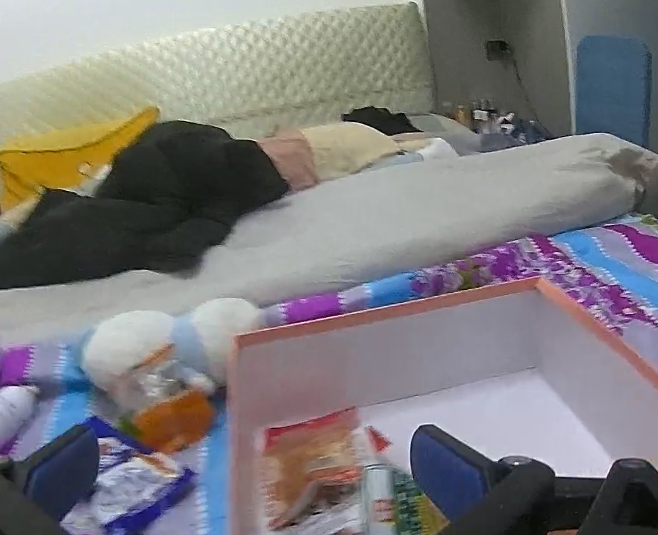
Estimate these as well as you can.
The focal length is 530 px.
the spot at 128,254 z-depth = 0.875 m
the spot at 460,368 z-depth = 0.563 m
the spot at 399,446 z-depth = 0.500 m
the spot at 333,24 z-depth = 1.943 m
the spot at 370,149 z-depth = 1.332 m
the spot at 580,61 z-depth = 1.756 m
